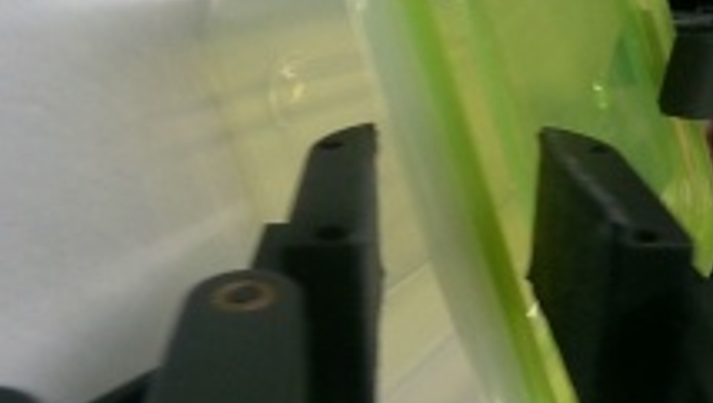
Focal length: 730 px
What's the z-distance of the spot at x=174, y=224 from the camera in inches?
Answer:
4.7 in.
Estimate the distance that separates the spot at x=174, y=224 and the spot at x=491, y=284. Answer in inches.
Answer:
2.2 in.
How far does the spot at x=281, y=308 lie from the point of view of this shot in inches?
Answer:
2.8 in.
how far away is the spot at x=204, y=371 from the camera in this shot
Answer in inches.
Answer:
2.5 in.
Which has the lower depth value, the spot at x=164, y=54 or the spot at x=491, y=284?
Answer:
The spot at x=491, y=284.
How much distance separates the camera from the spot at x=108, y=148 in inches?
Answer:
4.5 in.
